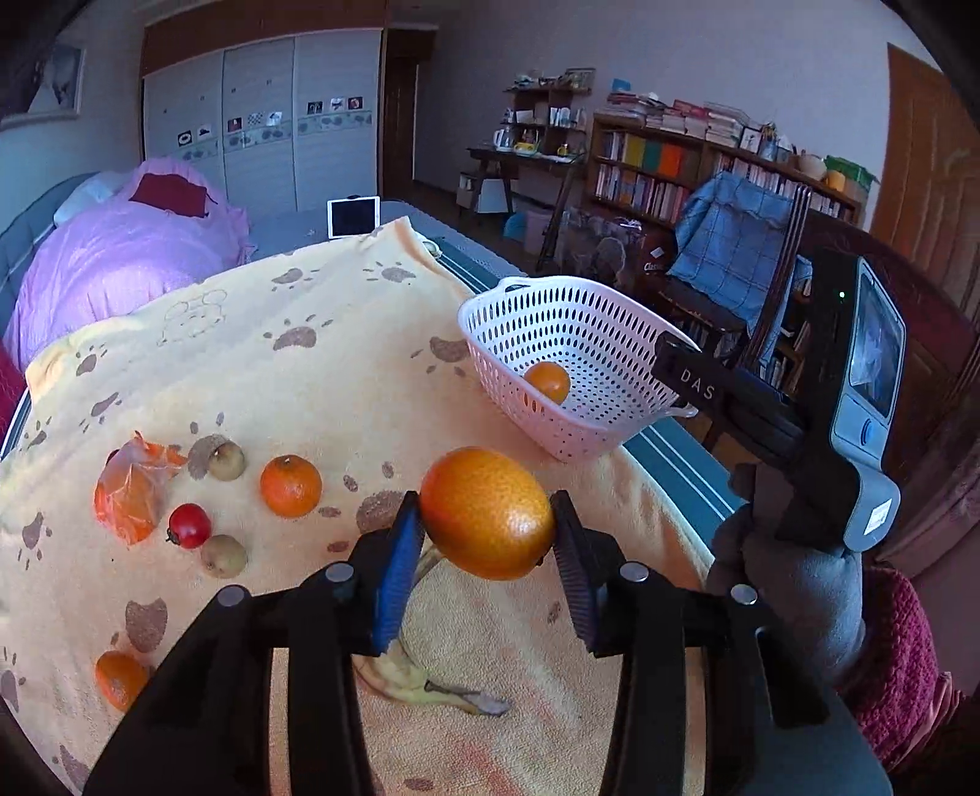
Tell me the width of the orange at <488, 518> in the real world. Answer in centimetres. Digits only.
4.1

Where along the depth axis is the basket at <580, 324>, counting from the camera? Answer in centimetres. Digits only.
35.1

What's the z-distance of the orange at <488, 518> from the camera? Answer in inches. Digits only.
3.8

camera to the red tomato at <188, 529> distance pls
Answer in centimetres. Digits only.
16.9

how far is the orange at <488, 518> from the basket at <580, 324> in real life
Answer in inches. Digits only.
11.4

